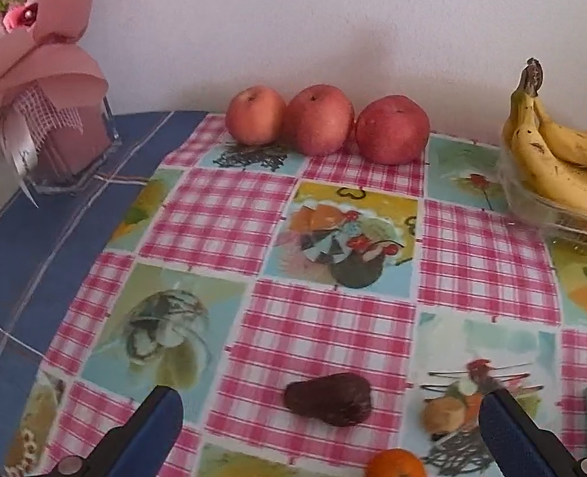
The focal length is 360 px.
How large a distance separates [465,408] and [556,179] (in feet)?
0.668

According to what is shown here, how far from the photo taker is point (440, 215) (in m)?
0.312

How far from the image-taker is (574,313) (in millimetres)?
223

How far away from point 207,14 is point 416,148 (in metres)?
0.315

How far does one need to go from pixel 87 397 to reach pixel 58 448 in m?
0.052

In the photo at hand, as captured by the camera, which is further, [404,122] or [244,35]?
[244,35]

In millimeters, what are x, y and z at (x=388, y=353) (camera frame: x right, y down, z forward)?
(65, 79, 231)

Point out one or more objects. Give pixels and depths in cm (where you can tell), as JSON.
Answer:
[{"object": "clear plastic box", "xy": [584, 224]}, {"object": "dark avocado", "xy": [329, 399], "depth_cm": 19.0}, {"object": "pink bouquet", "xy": [14, 49]}, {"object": "pale brown fruit", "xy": [444, 414], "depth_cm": 17.9}]

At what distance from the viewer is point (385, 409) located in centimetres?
20.6

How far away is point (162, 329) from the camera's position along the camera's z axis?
0.856ft

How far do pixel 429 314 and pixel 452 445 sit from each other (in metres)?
0.097

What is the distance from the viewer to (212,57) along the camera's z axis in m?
0.435

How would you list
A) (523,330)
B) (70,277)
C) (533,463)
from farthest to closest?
1. (70,277)
2. (523,330)
3. (533,463)

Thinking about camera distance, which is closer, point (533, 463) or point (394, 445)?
point (533, 463)

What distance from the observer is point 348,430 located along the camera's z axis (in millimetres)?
200

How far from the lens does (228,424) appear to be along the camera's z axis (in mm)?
208

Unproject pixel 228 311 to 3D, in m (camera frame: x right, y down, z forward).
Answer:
(-0.050, 0.055, 0.266)

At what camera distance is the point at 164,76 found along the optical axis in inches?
18.59
